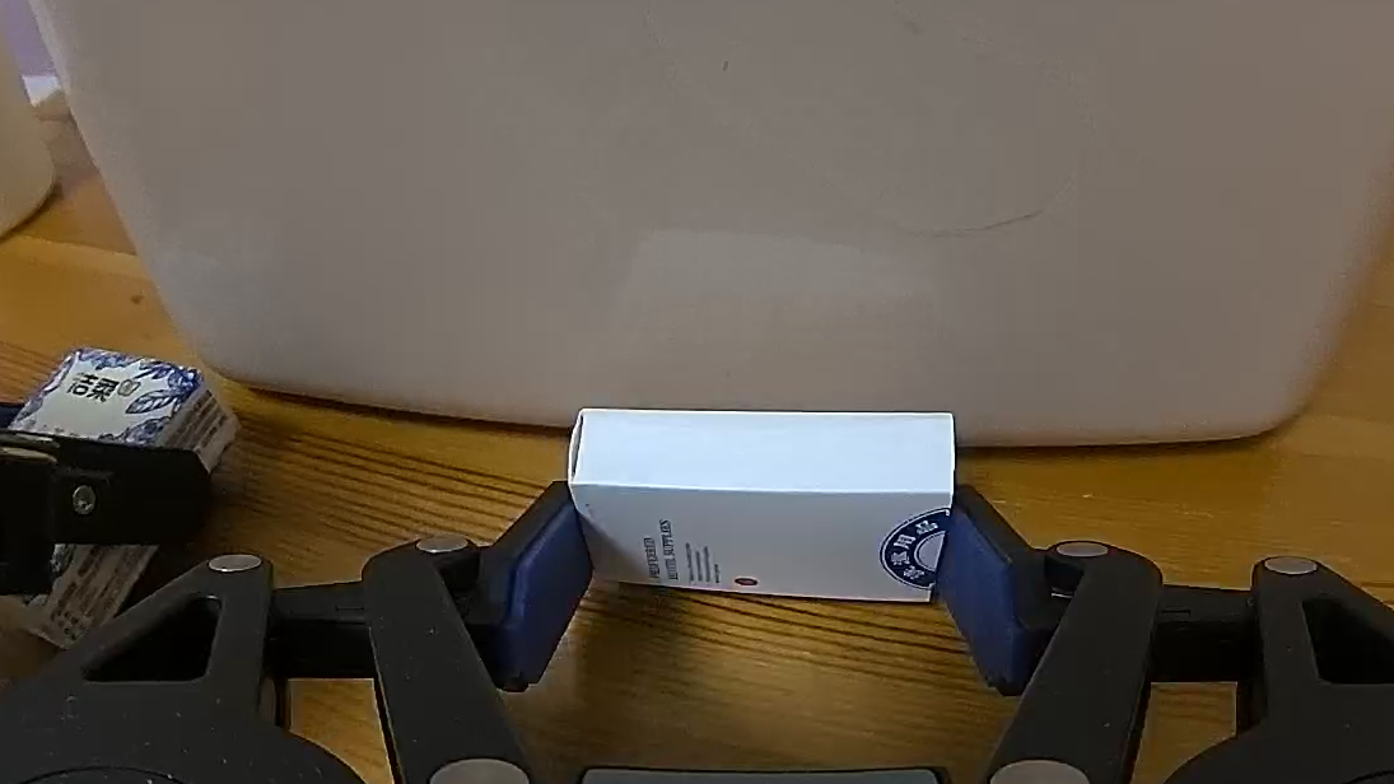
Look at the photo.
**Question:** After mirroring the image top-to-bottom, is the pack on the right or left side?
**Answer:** left

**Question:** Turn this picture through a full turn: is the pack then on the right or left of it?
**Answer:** left

